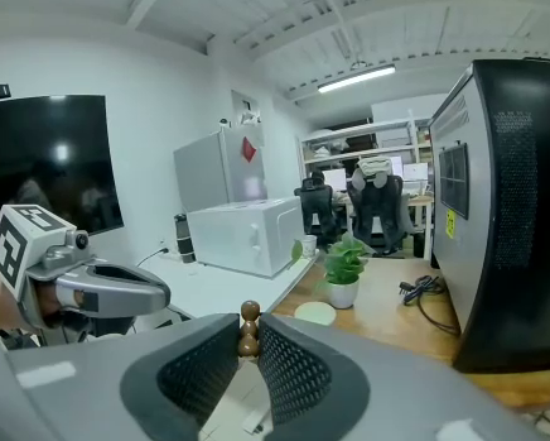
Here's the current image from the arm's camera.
Prompt: Which one is closer to the lens, the spot at (386, 182) or the pale mug seen at (309, 245), in this image?
Response: the pale mug seen at (309, 245)

Prompt: Which one is closer to the lens, the spot at (261, 297) or the spot at (198, 326), in this image?
Response: the spot at (198, 326)

Prompt: Which one is closer to the lens, the spot at (305, 72) or the spot at (133, 247), in this image?
Response: the spot at (133, 247)

Prompt: What's the z-distance of the spot at (271, 182) from the camera? Round it.
Response: 256 cm

Prompt: From where this photo was taken, how far away is the spot at (288, 60)? Round it.
Response: 243 cm

Prompt: What's the distance between the pale mug seen at (309, 245) and the spot at (288, 60)? Round it.
Response: 302 cm

